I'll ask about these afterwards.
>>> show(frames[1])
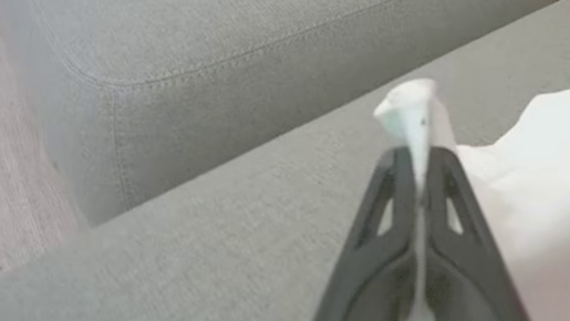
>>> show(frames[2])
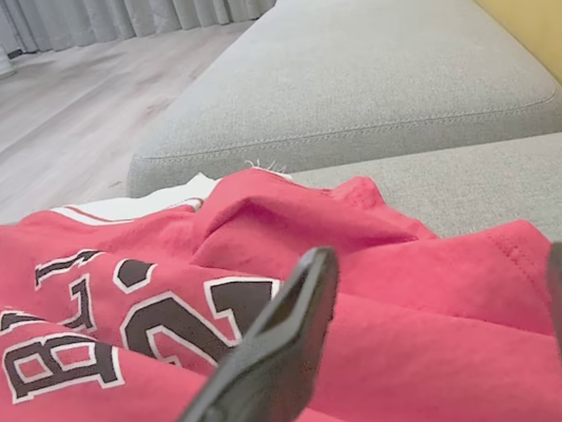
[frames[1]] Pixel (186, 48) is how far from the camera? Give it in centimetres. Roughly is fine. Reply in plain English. In camera coordinates, pixel (186, 48) has a depth of 47 cm.
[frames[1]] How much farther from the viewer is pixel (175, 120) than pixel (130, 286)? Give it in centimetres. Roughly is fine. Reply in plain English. The offset in depth of pixel (175, 120) relative to pixel (130, 286) is 20 cm.
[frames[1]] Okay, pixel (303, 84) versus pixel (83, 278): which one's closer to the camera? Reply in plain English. From the camera's viewpoint, the closer of pixel (303, 84) and pixel (83, 278) is pixel (83, 278).
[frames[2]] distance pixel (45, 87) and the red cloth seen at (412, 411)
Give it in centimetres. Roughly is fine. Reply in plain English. The vector from pixel (45, 87) to the red cloth seen at (412, 411) has a length of 300 cm.
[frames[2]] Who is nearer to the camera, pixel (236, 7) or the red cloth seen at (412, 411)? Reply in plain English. Comparing pixel (236, 7) with the red cloth seen at (412, 411), the nearer to the camera is the red cloth seen at (412, 411).
